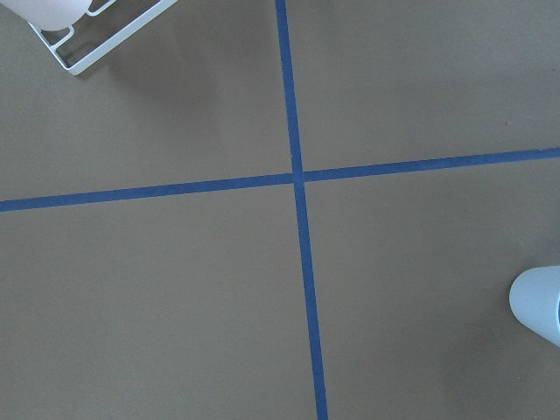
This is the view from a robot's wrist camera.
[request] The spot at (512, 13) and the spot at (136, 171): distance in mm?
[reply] 396 mm
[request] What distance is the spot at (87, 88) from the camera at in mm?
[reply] 392 mm
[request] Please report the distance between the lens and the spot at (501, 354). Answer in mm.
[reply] 382 mm
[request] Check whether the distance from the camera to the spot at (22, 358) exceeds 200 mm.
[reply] yep
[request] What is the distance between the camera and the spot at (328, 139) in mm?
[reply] 390 mm
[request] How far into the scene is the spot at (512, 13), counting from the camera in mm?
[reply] 395 mm
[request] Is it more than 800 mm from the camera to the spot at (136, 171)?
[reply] nope
